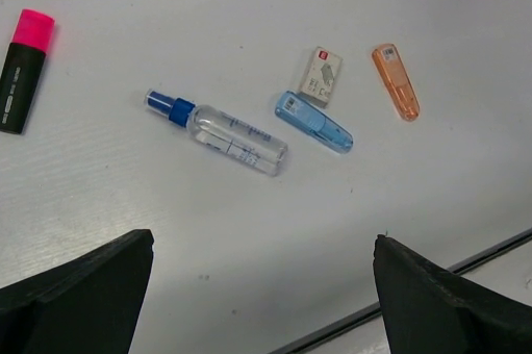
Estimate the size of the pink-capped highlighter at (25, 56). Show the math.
Real span ≈ 10.3 cm
Edge pixels: (4, 130), (38, 12)
Span in the image = sqrt((38 - 4)^2 + (130 - 12)^2) = 123 px
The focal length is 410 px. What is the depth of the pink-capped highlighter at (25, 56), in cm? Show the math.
Distance = focal length * real span / span in the image = 410 * 10.3 / 123 = 34.3 cm
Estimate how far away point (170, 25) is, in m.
0.382
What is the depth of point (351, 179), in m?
0.407
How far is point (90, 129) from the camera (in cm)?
34.8
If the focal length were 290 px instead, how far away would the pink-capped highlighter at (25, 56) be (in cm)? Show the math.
Distance = focal length * real span / span in the image = 290 * 10.3 / 123 = 24.3 cm
